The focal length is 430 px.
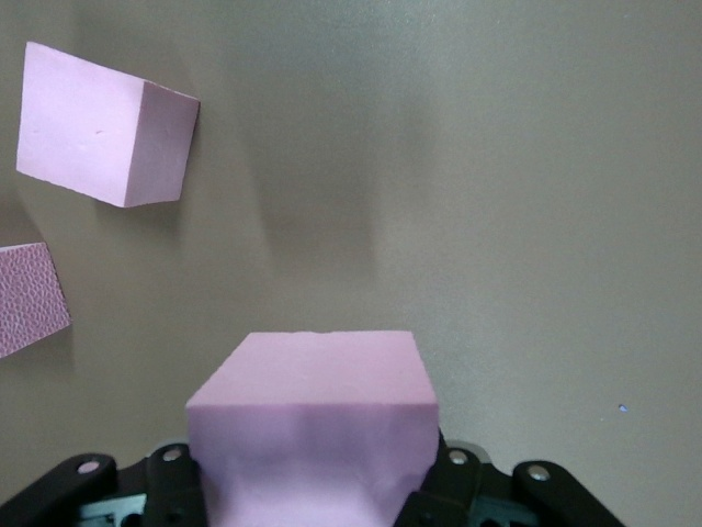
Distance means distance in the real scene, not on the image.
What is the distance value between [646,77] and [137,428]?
401 mm

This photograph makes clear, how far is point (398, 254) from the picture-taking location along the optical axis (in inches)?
10.50

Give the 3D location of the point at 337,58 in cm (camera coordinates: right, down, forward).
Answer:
(-1.0, -12.0, 24.4)

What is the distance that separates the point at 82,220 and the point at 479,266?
10.27 inches

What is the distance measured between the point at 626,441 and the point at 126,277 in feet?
1.163

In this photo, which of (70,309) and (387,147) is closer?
(387,147)

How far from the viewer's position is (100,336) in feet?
0.980

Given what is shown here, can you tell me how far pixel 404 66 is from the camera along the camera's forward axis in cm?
24.1

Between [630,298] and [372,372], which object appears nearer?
[372,372]

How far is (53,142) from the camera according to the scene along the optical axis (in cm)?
20.9

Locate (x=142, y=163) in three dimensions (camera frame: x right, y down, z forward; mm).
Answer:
(-110, -54, 218)

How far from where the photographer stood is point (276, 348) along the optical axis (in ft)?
0.504

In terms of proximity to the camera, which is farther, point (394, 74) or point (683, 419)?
point (683, 419)

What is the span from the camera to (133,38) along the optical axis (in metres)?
0.251

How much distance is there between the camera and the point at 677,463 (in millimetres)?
283

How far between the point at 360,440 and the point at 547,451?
0.236 metres

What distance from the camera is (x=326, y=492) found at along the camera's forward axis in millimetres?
113

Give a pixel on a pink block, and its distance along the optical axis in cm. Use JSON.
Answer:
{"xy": [313, 422], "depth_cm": 11.0}
